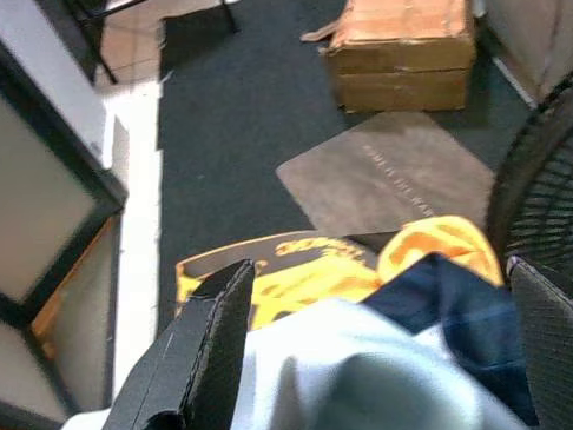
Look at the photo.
### What's the range from the camera to the pale cloth at (x=353, y=404)? Give it in cm.
12.6

### Find the distance between the point at (x=321, y=418) and the pale cloth at (x=353, y=404). Give it in cm.
0.9

### Give me the depth of the point at (x=321, y=418). Give it in cm.
12.5

### How far away from the viewer does the point at (x=201, y=331) sit? Give it in cm.
8.2

### The point at (x=515, y=19) and the point at (x=452, y=422): which one is nearer to the camera?
point at (x=452, y=422)

### Report the point-to-point distance between the point at (x=472, y=242) and the point at (x=428, y=336). Give it in cm.
10.8

### The point at (x=472, y=242) farther than the point at (x=428, y=336) by? Give it in cm.
9.0

### From where this photo was taken, how far away is the point at (x=89, y=390)? Give it in cm.
85.5

